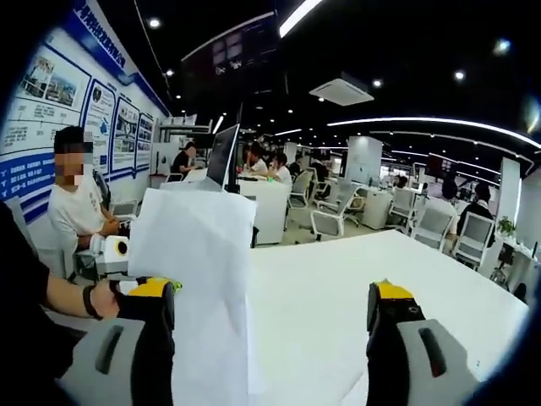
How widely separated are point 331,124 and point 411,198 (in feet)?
10.047

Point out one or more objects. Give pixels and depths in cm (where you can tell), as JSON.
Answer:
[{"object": "papers", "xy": [194, 288], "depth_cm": 20.0}, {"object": "white table", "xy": [338, 296], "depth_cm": 34.7}, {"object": "office", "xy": [355, 203]}]

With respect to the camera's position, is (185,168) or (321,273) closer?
(321,273)

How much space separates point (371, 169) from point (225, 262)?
17.184 feet

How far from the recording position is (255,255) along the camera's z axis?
0.499 m

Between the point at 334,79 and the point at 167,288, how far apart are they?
123.96 inches

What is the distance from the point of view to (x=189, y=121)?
12.853 feet

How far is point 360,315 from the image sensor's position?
11.12 inches

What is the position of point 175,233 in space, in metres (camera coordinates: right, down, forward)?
(-0.143, 0.043, 0.237)

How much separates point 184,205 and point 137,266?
0.133 meters

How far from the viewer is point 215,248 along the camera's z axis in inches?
8.76

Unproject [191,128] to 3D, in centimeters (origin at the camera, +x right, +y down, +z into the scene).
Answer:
(-209.5, -200.3, 405.5)

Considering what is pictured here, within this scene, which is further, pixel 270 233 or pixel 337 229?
pixel 270 233

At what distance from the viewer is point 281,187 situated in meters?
2.074

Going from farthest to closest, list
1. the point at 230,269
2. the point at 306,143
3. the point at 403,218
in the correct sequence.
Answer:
1. the point at 306,143
2. the point at 403,218
3. the point at 230,269

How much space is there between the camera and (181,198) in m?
0.266

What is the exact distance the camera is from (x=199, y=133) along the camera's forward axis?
13.764ft

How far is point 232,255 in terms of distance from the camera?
216mm
